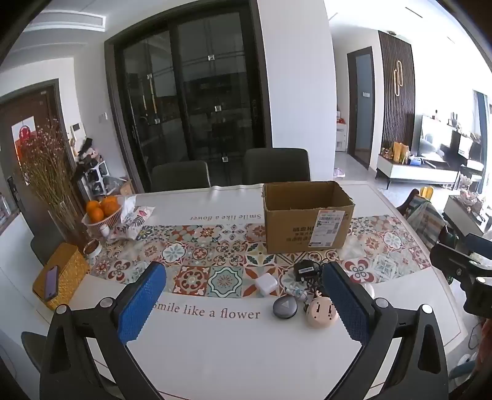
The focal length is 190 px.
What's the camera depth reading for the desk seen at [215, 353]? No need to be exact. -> 30 cm
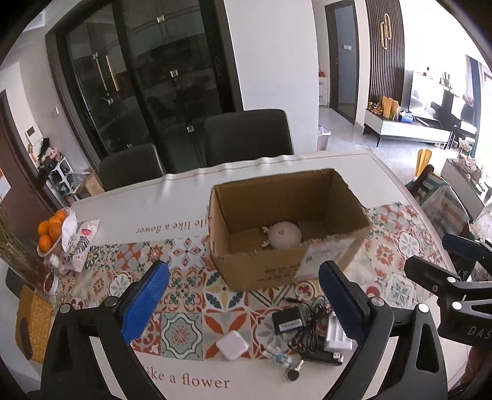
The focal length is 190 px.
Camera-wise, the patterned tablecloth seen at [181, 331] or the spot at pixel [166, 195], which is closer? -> The patterned tablecloth seen at [181, 331]
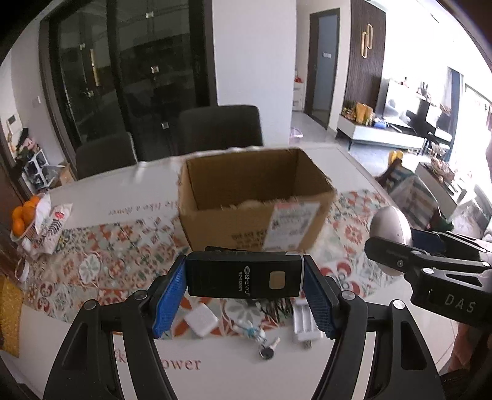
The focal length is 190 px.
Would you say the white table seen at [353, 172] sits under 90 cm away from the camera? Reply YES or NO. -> YES
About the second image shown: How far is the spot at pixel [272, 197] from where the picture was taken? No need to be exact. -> 36 cm
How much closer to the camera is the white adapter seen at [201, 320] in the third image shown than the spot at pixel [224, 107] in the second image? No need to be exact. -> 107 cm
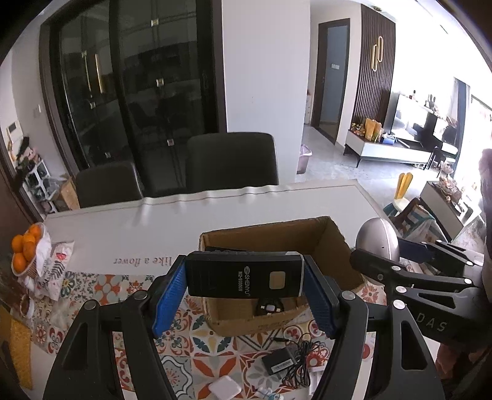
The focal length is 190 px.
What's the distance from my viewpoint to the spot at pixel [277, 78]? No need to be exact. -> 106 cm
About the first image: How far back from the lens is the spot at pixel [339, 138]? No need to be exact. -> 334 cm
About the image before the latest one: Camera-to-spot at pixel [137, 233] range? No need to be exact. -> 41 cm
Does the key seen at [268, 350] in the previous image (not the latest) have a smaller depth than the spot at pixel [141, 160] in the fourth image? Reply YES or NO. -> YES
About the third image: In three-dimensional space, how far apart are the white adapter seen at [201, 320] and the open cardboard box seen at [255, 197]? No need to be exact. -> 29 cm
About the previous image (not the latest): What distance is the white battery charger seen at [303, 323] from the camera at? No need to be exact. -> 26 cm
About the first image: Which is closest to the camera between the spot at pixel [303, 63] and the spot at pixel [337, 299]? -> The spot at pixel [337, 299]
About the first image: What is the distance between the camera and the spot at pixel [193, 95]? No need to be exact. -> 147 cm
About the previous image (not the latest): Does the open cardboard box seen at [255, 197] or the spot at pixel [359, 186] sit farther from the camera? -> The spot at pixel [359, 186]
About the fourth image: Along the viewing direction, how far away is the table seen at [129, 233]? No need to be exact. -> 49 cm
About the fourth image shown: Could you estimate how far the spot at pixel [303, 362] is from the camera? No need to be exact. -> 24 cm
